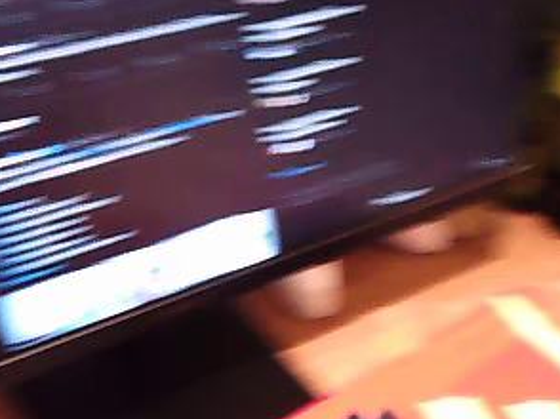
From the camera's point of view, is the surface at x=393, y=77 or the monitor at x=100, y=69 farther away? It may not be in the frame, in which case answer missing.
the surface at x=393, y=77
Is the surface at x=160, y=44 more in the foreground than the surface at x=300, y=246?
yes
